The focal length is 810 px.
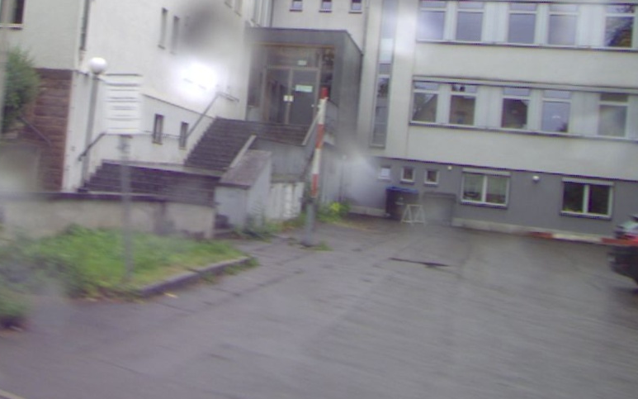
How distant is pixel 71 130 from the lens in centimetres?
1772

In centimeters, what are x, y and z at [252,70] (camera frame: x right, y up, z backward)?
(-261, 483, -3182)

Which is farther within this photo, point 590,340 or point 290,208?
point 290,208

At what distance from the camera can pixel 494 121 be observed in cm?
3476

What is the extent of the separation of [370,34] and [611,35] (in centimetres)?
1118

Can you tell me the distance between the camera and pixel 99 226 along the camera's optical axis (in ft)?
39.0

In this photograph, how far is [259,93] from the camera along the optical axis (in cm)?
3648

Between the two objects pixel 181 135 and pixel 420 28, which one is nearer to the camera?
pixel 181 135

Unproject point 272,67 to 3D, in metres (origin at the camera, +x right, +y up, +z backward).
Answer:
(-1.80, 4.90, -31.63)

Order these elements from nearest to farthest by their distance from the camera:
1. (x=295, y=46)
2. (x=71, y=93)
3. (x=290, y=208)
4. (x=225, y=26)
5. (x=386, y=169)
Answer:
(x=71, y=93), (x=290, y=208), (x=225, y=26), (x=295, y=46), (x=386, y=169)

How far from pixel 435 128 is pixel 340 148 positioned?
16.9ft

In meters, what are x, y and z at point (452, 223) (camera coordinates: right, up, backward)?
(5.19, -0.88, -34.80)

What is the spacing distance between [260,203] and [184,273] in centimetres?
815

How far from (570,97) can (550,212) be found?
4.40m

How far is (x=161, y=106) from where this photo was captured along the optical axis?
75.9ft

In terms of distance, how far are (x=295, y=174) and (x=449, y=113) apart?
12.9 metres

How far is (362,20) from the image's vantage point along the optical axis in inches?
1404

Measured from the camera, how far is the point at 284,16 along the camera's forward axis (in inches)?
1424

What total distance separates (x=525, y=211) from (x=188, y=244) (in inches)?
962

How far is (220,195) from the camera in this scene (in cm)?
1710

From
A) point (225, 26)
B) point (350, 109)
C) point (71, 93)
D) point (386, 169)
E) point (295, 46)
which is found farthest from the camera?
point (386, 169)

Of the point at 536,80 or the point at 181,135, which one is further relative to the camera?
the point at 536,80

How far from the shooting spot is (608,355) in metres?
9.81
